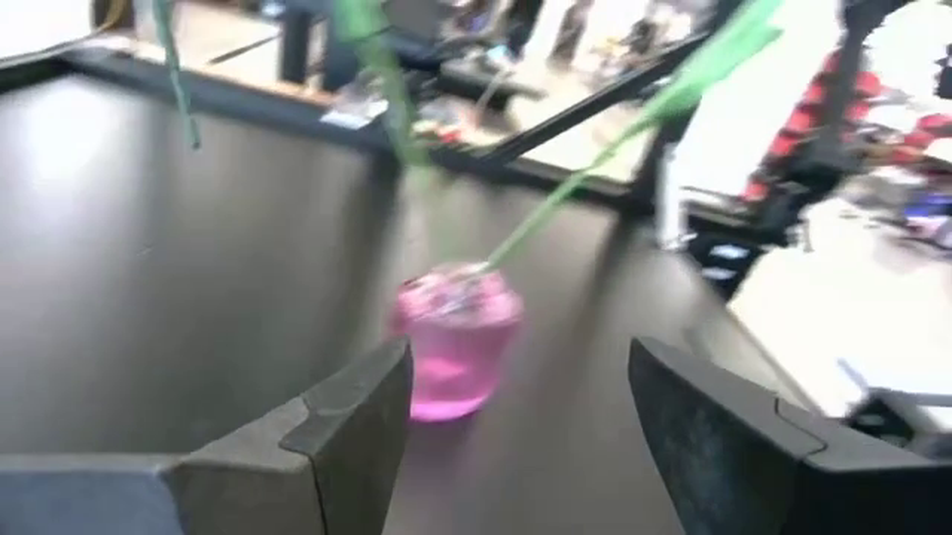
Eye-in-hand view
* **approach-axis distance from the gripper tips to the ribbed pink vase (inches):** 4.7
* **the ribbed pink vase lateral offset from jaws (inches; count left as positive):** 0.9
